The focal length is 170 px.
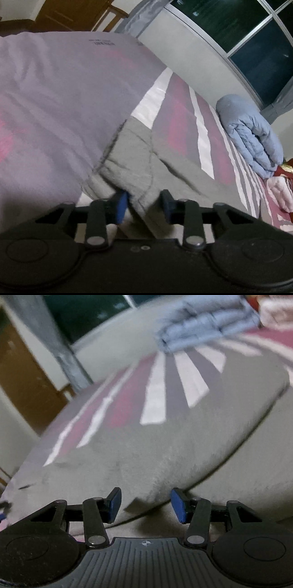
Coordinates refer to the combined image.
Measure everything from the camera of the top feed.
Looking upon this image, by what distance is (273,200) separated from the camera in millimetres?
911

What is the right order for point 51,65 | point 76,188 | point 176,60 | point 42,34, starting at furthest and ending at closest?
point 176,60 → point 42,34 → point 51,65 → point 76,188

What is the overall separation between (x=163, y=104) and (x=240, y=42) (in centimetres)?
154.4

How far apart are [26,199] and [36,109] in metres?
0.114

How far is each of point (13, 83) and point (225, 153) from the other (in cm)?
66.6

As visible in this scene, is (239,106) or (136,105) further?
(239,106)

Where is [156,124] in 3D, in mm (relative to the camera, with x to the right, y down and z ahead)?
(22, -47, 359)

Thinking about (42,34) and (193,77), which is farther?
(193,77)

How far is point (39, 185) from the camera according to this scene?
0.127 meters

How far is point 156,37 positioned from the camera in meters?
1.355

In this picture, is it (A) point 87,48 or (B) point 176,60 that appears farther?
(B) point 176,60

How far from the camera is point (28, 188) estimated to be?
11.7 centimetres

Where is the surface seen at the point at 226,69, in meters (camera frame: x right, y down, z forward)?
(0.811, -0.796, 1.432)

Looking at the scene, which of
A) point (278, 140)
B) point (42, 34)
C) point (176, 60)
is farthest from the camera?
point (176, 60)

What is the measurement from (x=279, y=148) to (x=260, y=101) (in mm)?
1034

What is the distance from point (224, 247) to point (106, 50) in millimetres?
568

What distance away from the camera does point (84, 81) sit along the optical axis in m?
0.282

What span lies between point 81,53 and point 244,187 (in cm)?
67.1

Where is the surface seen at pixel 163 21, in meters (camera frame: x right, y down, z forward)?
(0.159, -1.193, 1.257)

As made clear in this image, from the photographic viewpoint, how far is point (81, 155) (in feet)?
0.596

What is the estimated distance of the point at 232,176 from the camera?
0.496m

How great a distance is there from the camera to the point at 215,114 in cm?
104.7

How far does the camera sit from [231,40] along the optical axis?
4.191 ft
